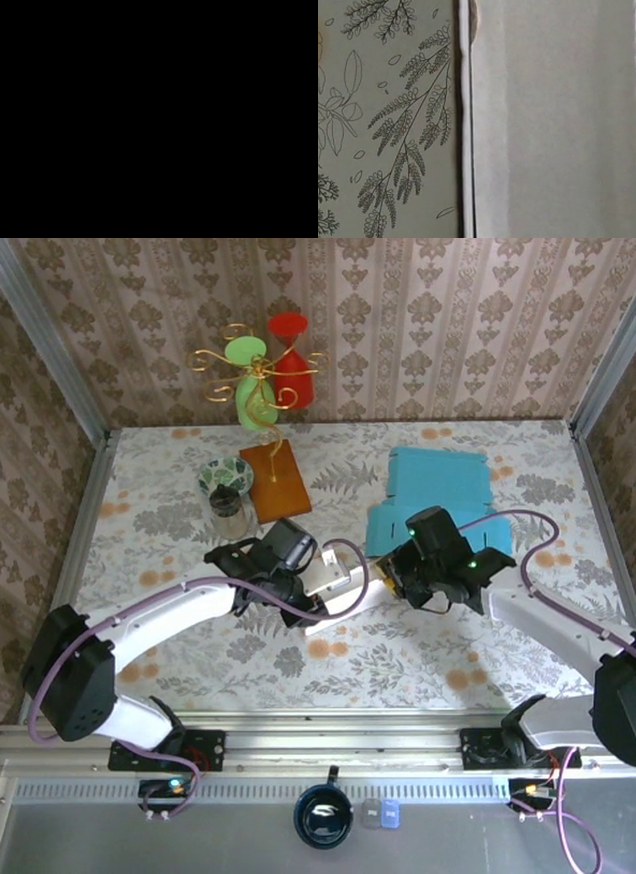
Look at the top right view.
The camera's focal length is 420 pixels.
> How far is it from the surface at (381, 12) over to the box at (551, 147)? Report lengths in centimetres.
17 centimetres
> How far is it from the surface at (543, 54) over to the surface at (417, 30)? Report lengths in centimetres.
16 centimetres
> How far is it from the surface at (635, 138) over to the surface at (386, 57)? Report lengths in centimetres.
17 centimetres
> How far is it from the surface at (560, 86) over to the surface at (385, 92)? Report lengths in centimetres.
16 centimetres
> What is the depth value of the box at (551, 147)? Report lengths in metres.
0.06 metres
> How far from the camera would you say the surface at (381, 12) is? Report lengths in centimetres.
22 centimetres
